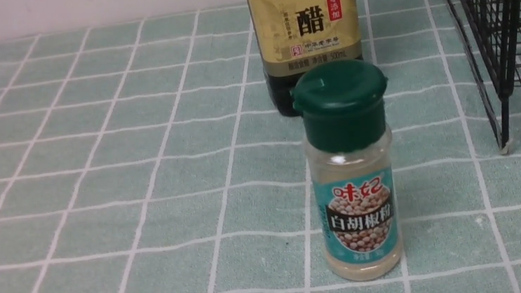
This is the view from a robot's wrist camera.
* **the small shaker jar real width:** 1.4 inches
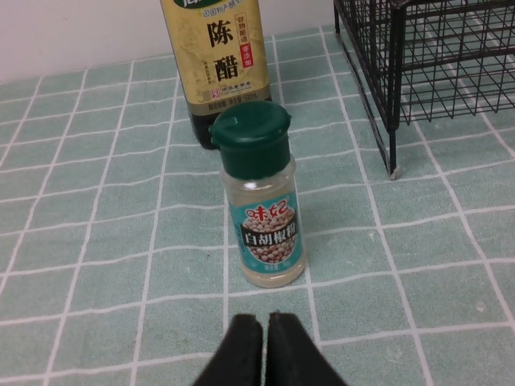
* **the shaker jar real width:** 1.4 inches
